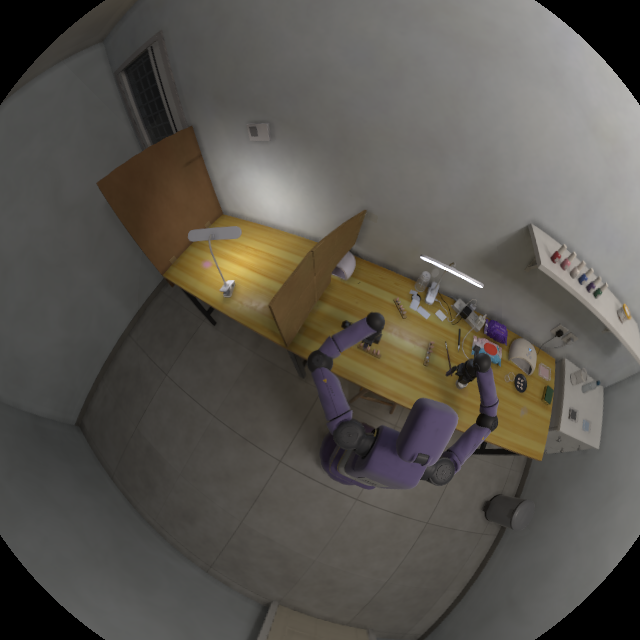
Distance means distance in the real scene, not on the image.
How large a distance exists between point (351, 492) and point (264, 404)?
34.96 inches

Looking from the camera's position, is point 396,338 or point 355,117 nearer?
point 355,117

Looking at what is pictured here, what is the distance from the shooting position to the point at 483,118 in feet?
1.246

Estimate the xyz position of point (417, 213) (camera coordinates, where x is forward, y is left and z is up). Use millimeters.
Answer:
(826, -400, 436)

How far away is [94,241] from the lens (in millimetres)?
1181

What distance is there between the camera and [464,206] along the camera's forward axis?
67.9 cm

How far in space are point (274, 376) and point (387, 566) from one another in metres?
1.754

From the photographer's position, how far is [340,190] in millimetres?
922

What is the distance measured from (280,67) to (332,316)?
1105 millimetres

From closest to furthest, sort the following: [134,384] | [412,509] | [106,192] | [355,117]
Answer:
[355,117]
[106,192]
[412,509]
[134,384]

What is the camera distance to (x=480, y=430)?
56.6cm

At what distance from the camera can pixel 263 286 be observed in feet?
3.755

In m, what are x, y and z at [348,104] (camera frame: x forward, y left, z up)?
(0.560, -0.100, 0.753)

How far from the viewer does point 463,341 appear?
3.190 feet

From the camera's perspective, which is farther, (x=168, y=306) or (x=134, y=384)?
(x=168, y=306)

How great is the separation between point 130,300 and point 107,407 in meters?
1.118

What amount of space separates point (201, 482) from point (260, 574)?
87.5 centimetres

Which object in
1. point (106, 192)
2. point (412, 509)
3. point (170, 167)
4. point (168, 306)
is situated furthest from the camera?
point (168, 306)

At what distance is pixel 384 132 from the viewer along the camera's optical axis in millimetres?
604

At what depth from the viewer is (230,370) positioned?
5.570ft

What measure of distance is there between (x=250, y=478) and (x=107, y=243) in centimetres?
220.4

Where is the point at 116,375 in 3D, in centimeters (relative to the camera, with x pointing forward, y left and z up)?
(165.5, 204.5, -55.8)
